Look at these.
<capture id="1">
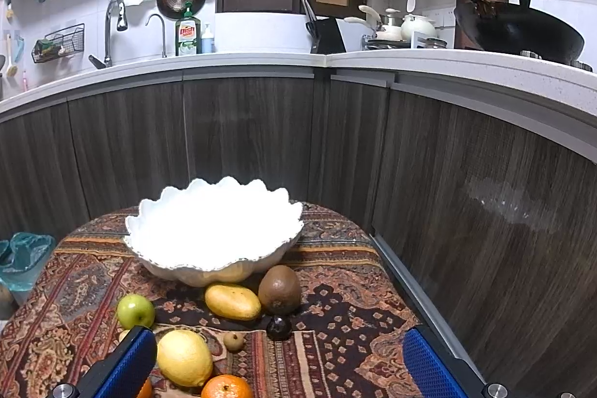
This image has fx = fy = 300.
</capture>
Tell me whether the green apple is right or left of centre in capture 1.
Left.
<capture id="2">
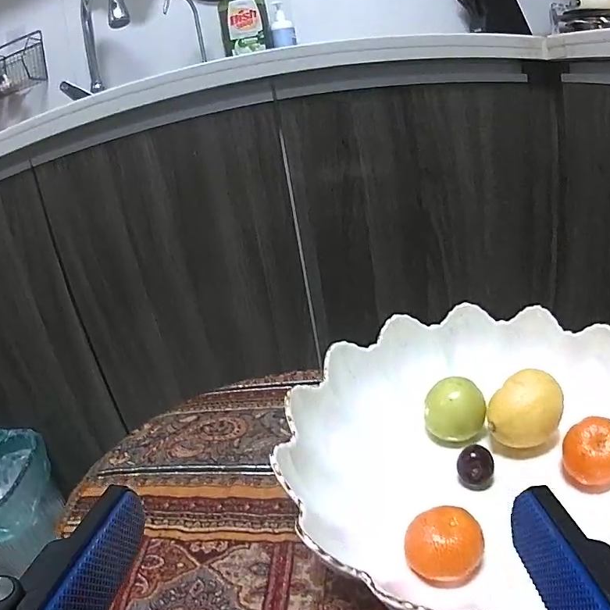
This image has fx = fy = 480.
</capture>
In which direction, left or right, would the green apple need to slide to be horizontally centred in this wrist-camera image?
Left.
